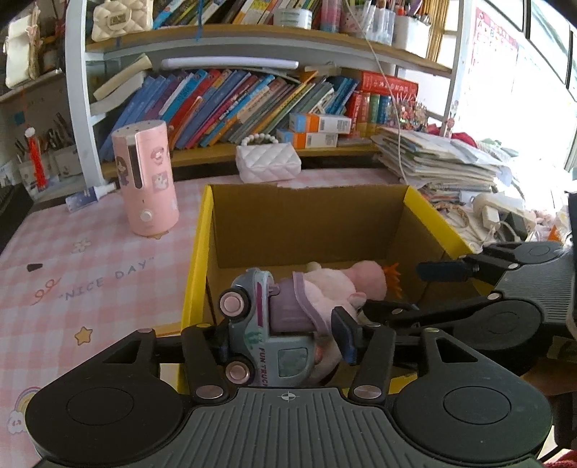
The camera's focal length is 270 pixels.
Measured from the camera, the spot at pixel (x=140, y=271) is 12.6 inches away.
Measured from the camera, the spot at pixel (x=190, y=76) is 18.7 inches away.
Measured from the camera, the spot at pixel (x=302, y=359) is 4.8 inches away.
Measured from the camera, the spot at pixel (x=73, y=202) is 16.2 inches away.
